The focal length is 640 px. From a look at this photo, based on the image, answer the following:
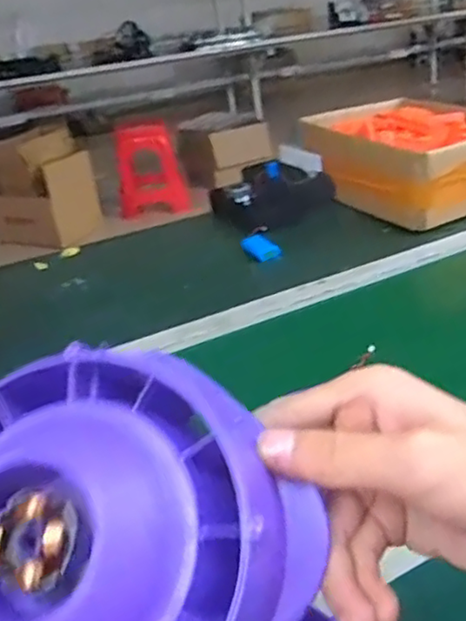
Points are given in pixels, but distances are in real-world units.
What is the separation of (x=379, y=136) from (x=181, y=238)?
1.272ft

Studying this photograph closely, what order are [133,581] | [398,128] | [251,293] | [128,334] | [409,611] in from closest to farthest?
[133,581] < [409,611] < [128,334] < [251,293] < [398,128]

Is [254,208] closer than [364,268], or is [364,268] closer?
[364,268]

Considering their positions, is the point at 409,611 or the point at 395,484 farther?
the point at 409,611

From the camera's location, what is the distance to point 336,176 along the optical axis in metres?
1.164

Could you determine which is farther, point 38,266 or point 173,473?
point 38,266

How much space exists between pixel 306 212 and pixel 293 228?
44 mm

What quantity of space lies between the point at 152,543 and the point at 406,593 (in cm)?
22.7

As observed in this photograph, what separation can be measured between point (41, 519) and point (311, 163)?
3.530 ft

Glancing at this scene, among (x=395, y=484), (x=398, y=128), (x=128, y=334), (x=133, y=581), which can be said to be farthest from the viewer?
(x=398, y=128)

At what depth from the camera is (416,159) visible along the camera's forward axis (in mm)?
979

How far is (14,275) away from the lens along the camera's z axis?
1.075 m

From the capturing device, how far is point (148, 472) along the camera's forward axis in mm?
207

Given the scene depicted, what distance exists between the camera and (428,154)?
0.965 meters

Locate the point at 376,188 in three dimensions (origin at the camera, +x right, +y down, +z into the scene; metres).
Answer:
(0.244, -0.207, 1.084)

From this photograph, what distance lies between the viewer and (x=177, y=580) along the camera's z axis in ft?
0.645

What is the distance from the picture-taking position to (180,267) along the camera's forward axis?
1.049m

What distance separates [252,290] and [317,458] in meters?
0.785

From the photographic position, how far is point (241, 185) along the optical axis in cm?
121.7

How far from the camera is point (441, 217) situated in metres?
1.030

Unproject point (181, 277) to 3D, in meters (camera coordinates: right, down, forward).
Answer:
(-0.078, -0.051, 1.026)

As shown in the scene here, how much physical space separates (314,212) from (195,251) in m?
0.233

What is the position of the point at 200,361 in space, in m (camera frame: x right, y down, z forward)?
(-0.056, 0.092, 1.160)
